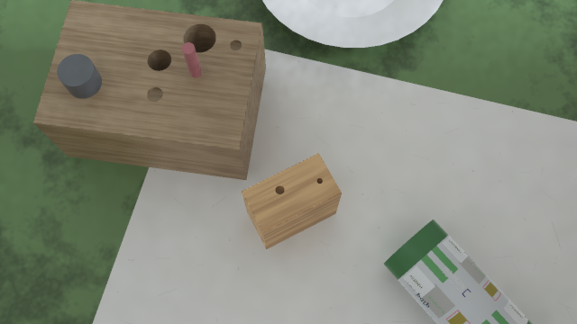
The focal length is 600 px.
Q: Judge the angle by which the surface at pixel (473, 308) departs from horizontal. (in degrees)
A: 11
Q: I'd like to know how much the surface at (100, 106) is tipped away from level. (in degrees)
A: 0
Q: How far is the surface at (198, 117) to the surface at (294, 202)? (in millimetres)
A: 89
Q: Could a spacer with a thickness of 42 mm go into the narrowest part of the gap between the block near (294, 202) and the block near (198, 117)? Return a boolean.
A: False
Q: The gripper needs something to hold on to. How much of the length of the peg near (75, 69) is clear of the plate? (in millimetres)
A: 19
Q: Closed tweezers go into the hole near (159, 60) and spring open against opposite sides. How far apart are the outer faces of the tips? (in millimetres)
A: 17
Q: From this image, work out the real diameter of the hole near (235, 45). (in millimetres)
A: 9
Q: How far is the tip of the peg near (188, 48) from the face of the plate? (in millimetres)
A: 34
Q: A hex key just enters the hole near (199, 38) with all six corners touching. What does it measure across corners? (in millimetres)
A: 24
